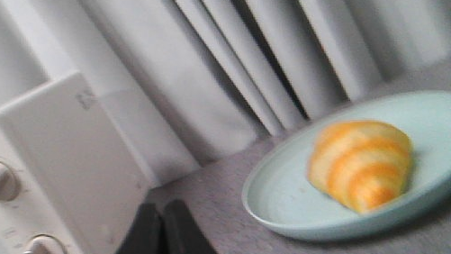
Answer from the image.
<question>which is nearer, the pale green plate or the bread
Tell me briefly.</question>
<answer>Pretty sure it's the bread.</answer>
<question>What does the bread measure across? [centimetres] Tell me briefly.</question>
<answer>Looks like 8.1 cm.</answer>
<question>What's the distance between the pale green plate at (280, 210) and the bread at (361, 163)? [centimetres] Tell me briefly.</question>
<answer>I'd say 9.6 cm.</answer>
